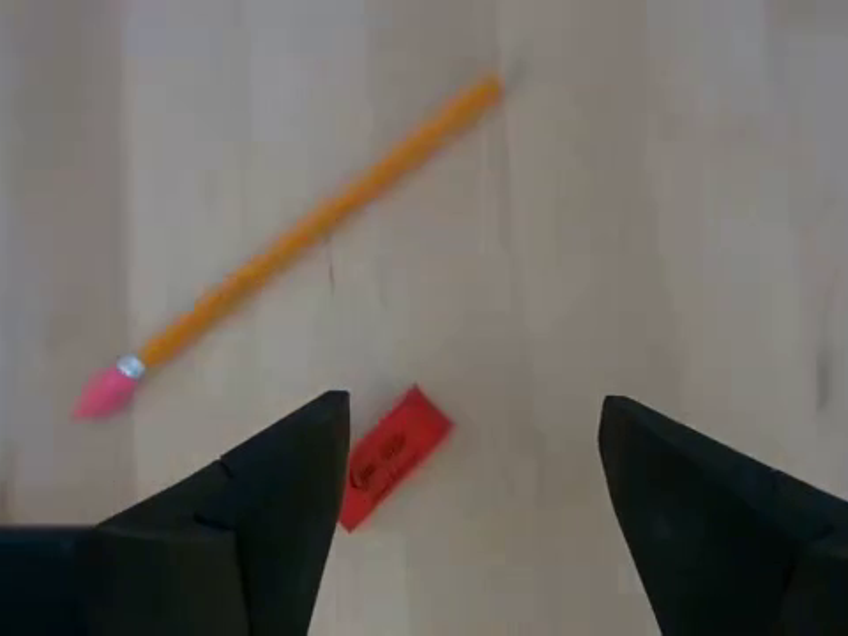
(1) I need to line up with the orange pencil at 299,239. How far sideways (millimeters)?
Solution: 55 mm to the left to line up with the orange pencil at 299,239.
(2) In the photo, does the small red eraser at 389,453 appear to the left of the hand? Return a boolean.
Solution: true
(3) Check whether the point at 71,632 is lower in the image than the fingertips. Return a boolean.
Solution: True.
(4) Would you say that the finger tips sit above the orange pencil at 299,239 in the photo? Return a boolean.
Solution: False.
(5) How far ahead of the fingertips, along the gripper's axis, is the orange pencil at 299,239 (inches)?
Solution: Looks like 4.1 in.
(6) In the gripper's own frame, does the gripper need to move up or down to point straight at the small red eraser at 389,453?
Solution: To aim directly at the small red eraser at 389,453, the end effector must shift, in its own frame, down.
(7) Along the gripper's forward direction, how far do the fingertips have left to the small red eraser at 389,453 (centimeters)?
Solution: 7.0 cm ahead.
